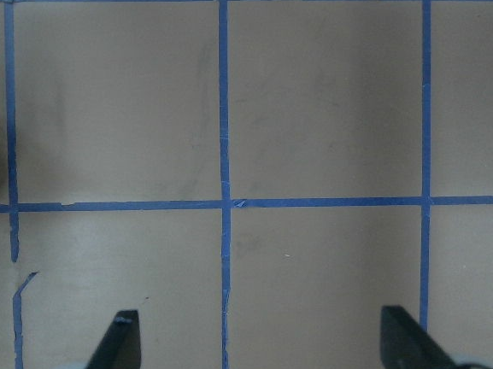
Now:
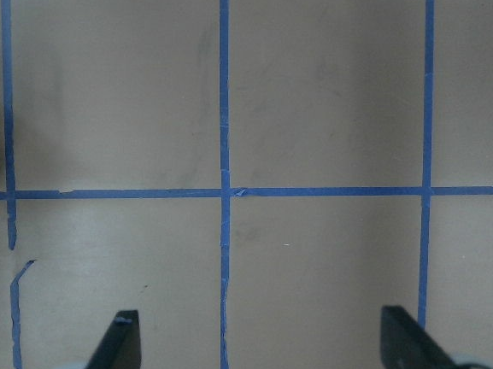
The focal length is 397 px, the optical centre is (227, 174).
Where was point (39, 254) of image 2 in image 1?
[41, 266]
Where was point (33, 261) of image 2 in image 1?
[36, 274]
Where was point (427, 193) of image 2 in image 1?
[427, 203]
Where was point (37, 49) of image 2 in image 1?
[39, 64]
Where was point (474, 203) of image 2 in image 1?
[474, 213]
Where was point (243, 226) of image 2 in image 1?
[243, 237]
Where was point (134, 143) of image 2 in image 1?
[135, 156]
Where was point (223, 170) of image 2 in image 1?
[223, 181]
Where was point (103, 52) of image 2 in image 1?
[104, 66]
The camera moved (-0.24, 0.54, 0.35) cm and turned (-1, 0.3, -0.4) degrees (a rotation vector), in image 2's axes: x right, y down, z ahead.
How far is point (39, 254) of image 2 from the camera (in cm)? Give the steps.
Match in image 1: (41, 266)
Lens distortion: small
Corrected for the turn = (41, 266) rotated by (1, -0.3, 0.4) degrees = (39, 258)
Parallax in y = 258 − 254 = 4 px, too small to triangulate
Depth by eye ≈ 45.4 cm
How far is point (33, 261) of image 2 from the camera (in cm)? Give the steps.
Match in image 1: (36, 274)
Lens distortion: small
Corrected for the turn = (36, 274) rotated by (1, -0.3, 0.4) degrees = (34, 266)
Parallax in y = 266 − 261 = 5 px, too small to triangulate
Depth by eye ≈ 45.4 cm
